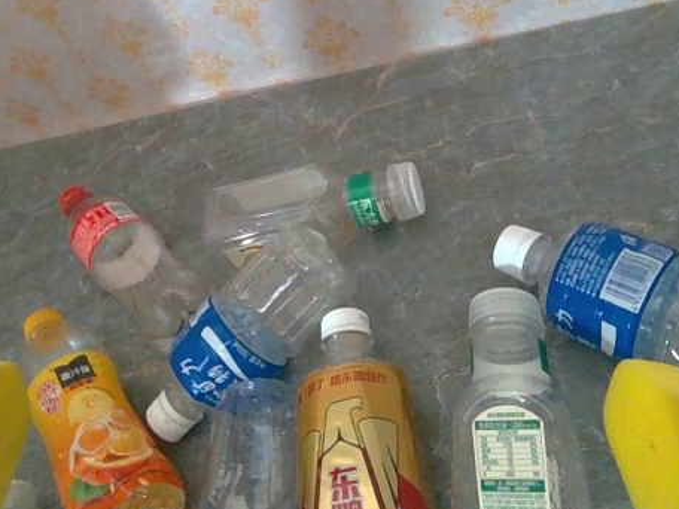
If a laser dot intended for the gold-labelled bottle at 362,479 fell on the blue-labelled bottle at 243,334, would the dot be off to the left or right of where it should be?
left
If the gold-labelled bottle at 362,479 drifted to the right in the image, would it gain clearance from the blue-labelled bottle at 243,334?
yes
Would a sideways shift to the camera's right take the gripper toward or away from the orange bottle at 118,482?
away from
